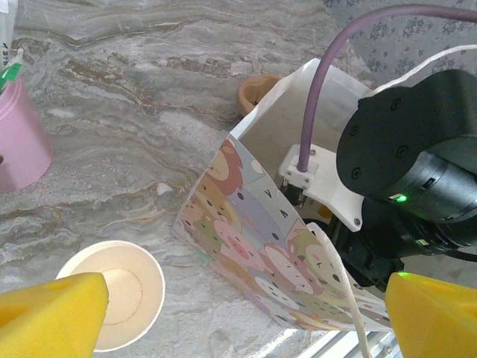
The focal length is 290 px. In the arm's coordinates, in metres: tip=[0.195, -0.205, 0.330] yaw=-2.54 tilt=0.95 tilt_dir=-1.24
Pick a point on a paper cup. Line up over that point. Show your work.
Paper cup: at (133, 275)
Going straight down, the gripper lands at: (157, 312)
Error right in the image: about -0.036 m
Error up in the image: about 0.039 m
Image right, in the arm's axes = (cos(yaw), sin(yaw)) = (cos(-2.54), sin(-2.54)) = (-0.824, -0.566)
Image up, in the arm's axes = (-sin(yaw), cos(yaw)) = (0.566, -0.824)
Move = error right * image right + error up * image up = -0.036 * (-0.824, -0.566) + 0.039 * (0.566, -0.824) = (0.052, -0.012) m
New position = tip + move = (0.195, -0.205) + (0.052, -0.012) = (0.247, -0.217) m
Length of the move = sqrt(0.052^2 + (-0.012)^2) = 0.053 m
Lined up already (within 0.02 m)? 0.053 >= 0.02, so no
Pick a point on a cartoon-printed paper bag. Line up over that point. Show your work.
Cartoon-printed paper bag: at (235, 218)
Going straight down, the gripper lands at: (157, 312)
Error right in the image: about 0.036 m
Error up in the image: about 0.067 m
Image right, in the arm's axes = (cos(yaw), sin(yaw)) = (cos(-2.54), sin(-2.54)) = (-0.824, -0.566)
Image up, in the arm's axes = (-sin(yaw), cos(yaw)) = (0.566, -0.824)
Move = error right * image right + error up * image up = 0.036 * (-0.824, -0.566) + 0.067 * (0.566, -0.824) = (0.008, -0.076) m
New position = tip + move = (0.195, -0.205) + (0.008, -0.076) = (0.203, -0.281) m
Length of the move = sqrt(0.008^2 + (-0.076)^2) = 0.076 m
Lined up already (within 0.02 m)? 0.076 >= 0.02, so no
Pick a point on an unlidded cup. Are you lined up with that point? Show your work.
Unlidded cup: at (25, 142)
Going straight down, the gripper lands at: (157, 312)
Error right in the image: about -0.166 m
Error up in the image: about 0.160 m
Image right, in the arm's axes = (cos(yaw), sin(yaw)) = (cos(-2.54), sin(-2.54)) = (-0.824, -0.566)
Image up, in the arm's axes = (-sin(yaw), cos(yaw)) = (0.566, -0.824)
Move = error right * image right + error up * image up = -0.166 * (-0.824, -0.566) + 0.160 * (0.566, -0.824) = (0.227, -0.038) m
New position = tip + move = (0.195, -0.205) + (0.227, -0.038) = (0.422, -0.243) m
Length of the move = sqrt(0.227^2 + (-0.038)^2) = 0.230 m
Lined up (within 0.02 m)? 0.230 >= 0.02, so no
